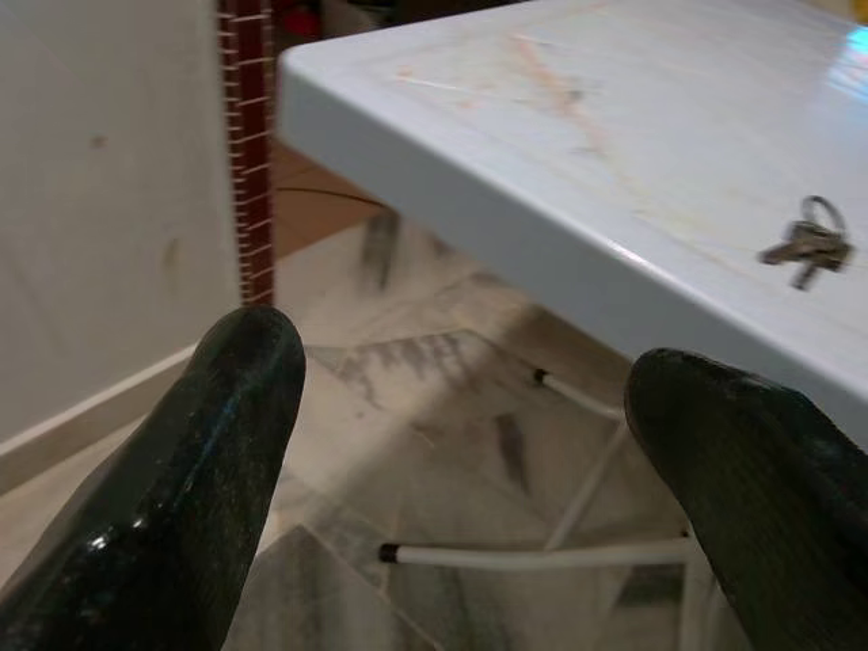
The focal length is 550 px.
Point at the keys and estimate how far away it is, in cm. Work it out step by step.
Position in the image: (807, 244)
Opposite edges: (788, 226), (840, 269)
Size in pixels = sqrt((840 - 788)^2 + (269 - 226)^2) = 67 px
Actual size ≈ 2.9 cm
Depth = focal length * actual size / size in pixels = 550 * 2.9 / 67 = 23.8 cm
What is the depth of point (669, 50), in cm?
43.4
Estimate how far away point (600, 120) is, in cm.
30.1
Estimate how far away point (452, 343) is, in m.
1.093
